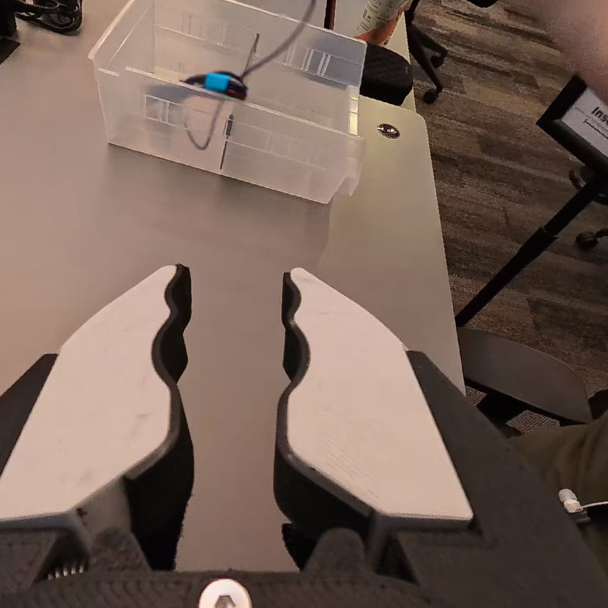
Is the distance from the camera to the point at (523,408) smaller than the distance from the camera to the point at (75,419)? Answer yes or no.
no
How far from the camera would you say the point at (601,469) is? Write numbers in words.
four hundred eighteen millimetres
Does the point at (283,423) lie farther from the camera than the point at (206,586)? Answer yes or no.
yes
